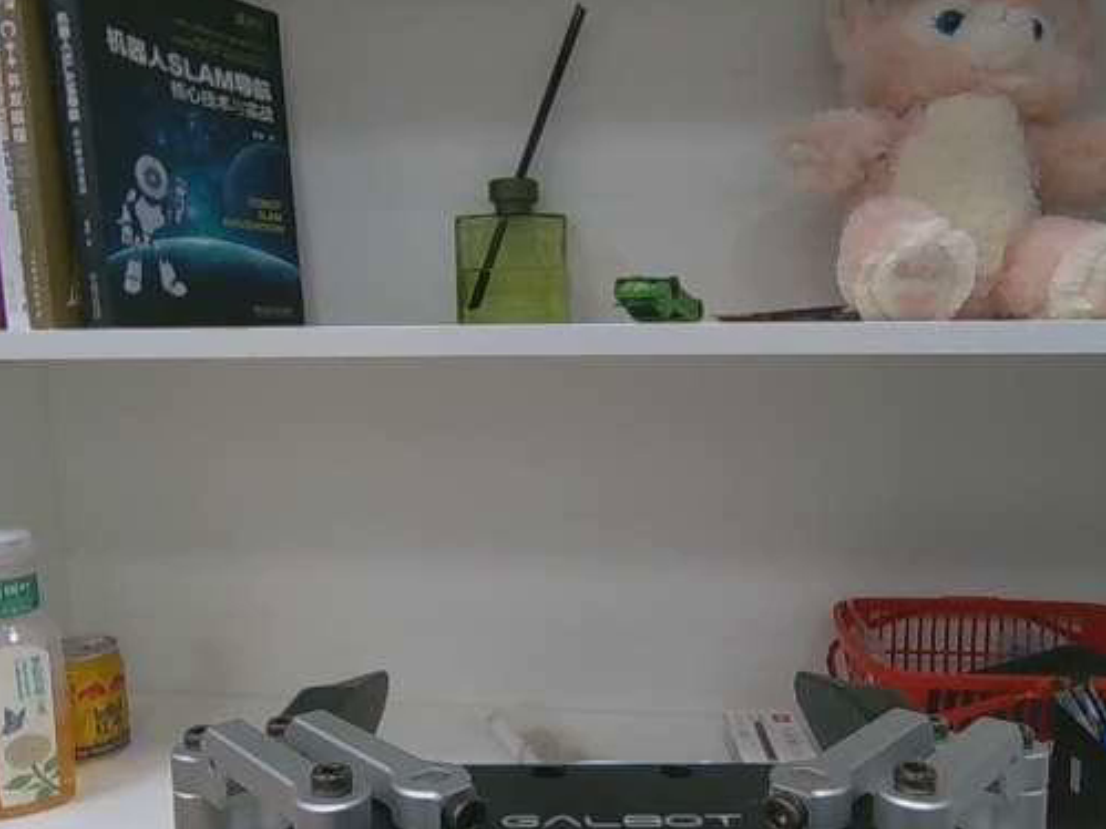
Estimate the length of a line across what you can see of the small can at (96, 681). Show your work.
Actual size ≈ 9.4 cm
Opposite edges: (91, 637), (105, 751)
Apparent size = √((105 - 91)² + (751 - 637)²) = 115 px
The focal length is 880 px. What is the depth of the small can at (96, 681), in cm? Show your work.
Depth = focal length · actual size / apparent size = 880 · 9.4 / 115 = 71.9 cm
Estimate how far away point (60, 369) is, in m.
0.799
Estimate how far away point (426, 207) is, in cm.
73.4
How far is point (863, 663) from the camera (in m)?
0.618
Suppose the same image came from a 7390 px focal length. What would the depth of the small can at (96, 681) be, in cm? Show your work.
Depth = focal length · actual size / apparent size = 7390 · 9.4 / 115 = 604.1 cm
